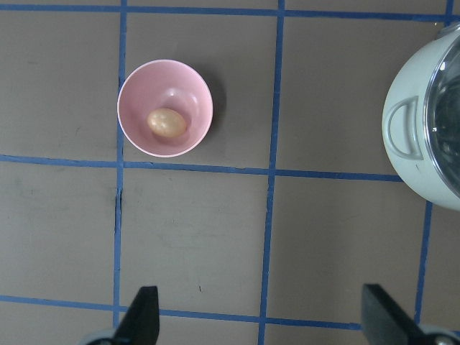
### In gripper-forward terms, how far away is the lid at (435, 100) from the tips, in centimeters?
Still 22.1 centimeters.

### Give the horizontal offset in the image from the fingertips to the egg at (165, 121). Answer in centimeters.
Close to 10.9 centimeters left.

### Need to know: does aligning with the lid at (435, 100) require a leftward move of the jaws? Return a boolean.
False

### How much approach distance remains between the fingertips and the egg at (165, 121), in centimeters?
Estimated 33.3 centimeters.

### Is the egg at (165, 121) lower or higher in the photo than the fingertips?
In the photo, the egg at (165, 121) appears higher than the fingertips.

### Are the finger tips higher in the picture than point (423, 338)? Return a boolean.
True.

